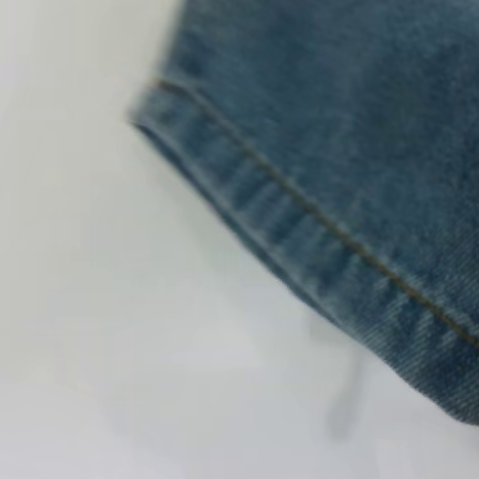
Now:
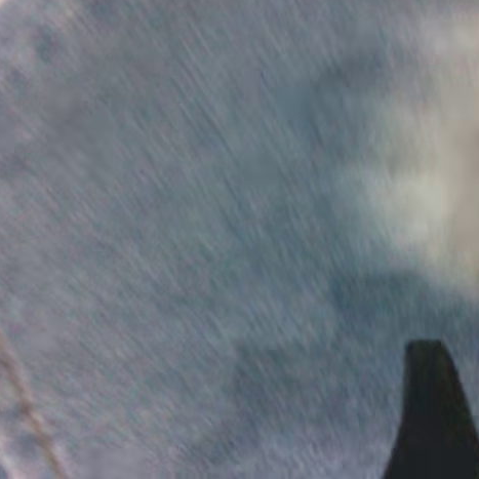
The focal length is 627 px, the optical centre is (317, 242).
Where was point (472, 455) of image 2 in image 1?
on the gripper
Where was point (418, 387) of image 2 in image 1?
on the gripper
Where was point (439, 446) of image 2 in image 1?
on the gripper
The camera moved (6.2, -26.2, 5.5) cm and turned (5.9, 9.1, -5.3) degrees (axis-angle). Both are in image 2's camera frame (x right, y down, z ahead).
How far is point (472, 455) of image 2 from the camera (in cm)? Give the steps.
Same point in image 1: it moves with the camera, so can't triangulate
Estimated depth ≈ 8.6 cm
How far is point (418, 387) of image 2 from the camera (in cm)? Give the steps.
Same point in image 1: it moves with the camera, so can't triangulate
Estimated depth ≈ 10.6 cm
